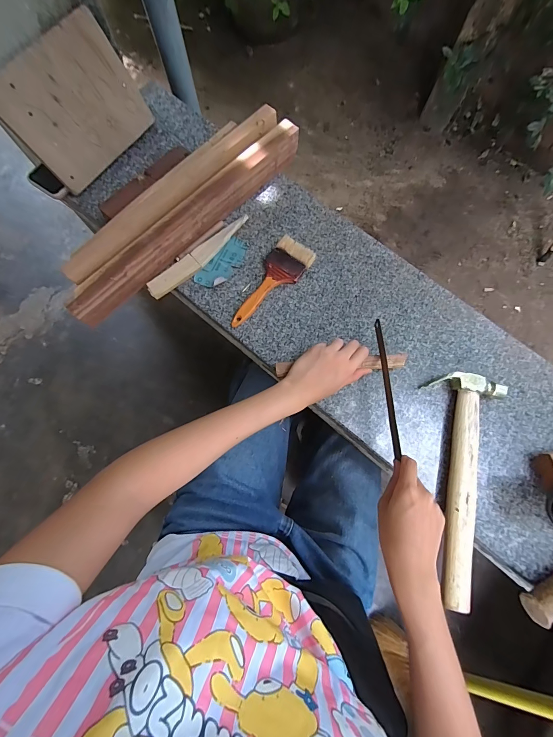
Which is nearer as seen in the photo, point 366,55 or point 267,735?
point 267,735

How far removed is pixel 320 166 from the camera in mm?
1796

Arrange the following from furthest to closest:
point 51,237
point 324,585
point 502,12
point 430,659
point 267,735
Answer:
1. point 502,12
2. point 51,237
3. point 324,585
4. point 430,659
5. point 267,735

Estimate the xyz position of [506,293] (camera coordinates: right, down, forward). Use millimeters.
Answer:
(1167, -380, 1591)

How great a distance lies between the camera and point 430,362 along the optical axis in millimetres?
507

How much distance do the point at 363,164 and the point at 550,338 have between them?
1.367m

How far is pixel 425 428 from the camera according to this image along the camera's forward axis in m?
0.481

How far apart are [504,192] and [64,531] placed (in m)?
2.386

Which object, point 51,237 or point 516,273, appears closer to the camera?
point 51,237

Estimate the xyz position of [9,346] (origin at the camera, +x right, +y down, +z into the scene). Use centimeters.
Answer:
(-96.4, -8.1, 112.9)

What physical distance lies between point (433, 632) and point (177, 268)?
0.587 metres

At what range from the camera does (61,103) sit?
1.641 feet

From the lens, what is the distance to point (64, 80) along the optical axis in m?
0.495

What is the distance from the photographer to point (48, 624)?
203 millimetres

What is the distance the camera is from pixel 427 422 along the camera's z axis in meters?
0.483

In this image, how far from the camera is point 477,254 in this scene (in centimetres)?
165.7

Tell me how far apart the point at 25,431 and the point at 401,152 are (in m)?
2.285

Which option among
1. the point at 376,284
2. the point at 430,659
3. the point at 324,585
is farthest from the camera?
the point at 376,284

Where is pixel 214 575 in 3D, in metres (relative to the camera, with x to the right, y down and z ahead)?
(-0.058, 0.192, 0.289)

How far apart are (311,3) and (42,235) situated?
2209 millimetres

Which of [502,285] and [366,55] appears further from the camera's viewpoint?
[366,55]

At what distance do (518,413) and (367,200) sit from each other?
5.257 ft

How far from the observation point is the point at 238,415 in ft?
1.303
